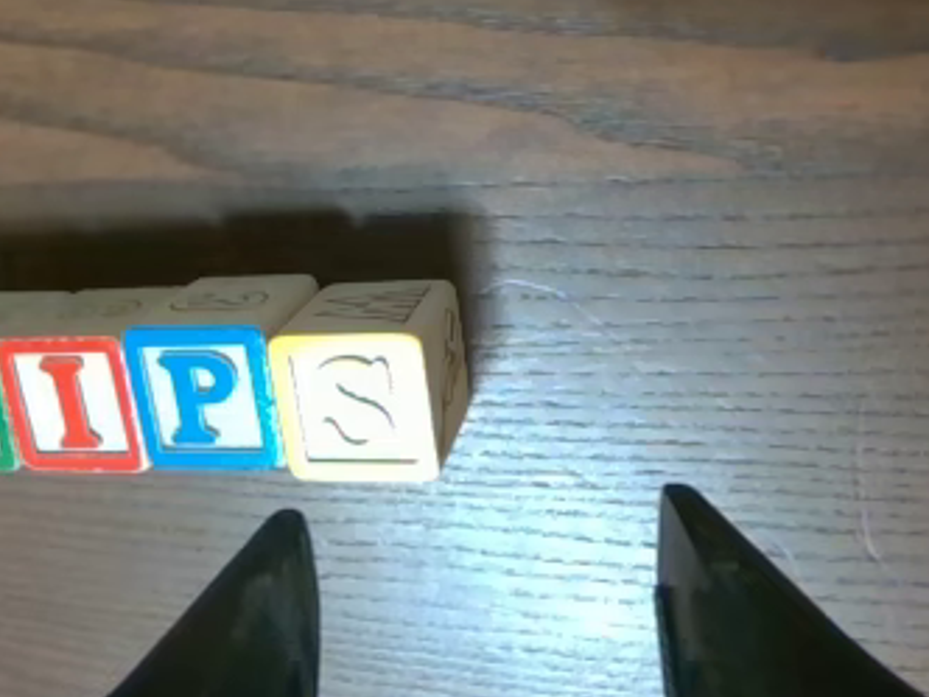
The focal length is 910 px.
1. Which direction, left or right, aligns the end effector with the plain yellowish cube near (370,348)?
left
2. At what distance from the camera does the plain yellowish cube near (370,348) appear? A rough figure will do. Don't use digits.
six inches
